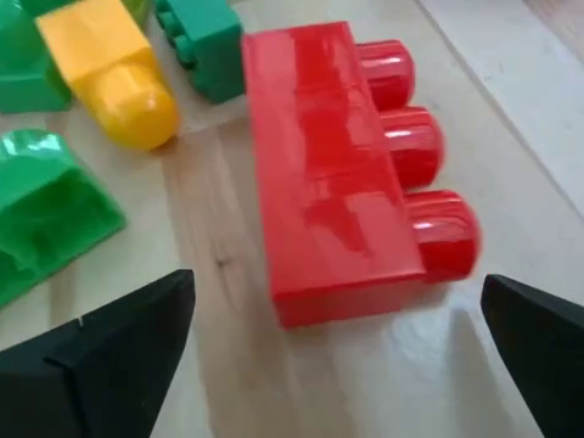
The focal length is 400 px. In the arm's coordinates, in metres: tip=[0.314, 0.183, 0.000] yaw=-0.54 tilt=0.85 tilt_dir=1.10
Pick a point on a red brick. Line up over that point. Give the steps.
Red brick: pixel (332, 170)
Where the gripper would land: (340, 287)
Gap right in the image ≈ -0.002 m
Gap up in the image ≈ 0.026 m
Image right, in the arm's axes = (cos(yaw), sin(yaw)) = (cos(-0.54), sin(-0.54)) = (0.858, -0.514)
Image up, in the arm's axes = (-sin(yaw), cos(yaw)) = (0.514, 0.858)
Move = gap right * image right + gap up * image up = -0.002 * (0.858, -0.514) + 0.026 * (0.514, 0.858) = (0.012, 0.023) m
New position = tip + move = (0.314, 0.183) + (0.012, 0.023) = (0.326, 0.206) m
Length of the move = sqrt(0.012^2 + 0.023^2) = 0.026 m
Lined up to begin with (within 0.02 m)? 0.026 >= 0.02, so no
